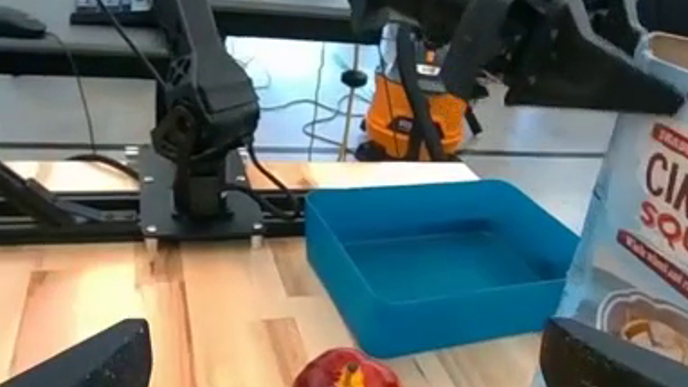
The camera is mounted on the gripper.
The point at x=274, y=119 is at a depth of 3.09 meters.
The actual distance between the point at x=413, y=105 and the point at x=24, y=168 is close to 1.97 meters.
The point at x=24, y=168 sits 0.66 meters from the camera.
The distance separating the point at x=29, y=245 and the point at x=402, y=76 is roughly 2.18 meters.
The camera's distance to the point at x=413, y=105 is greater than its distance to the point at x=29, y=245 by 1.93 meters.
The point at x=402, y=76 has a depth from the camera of 2.59 meters.
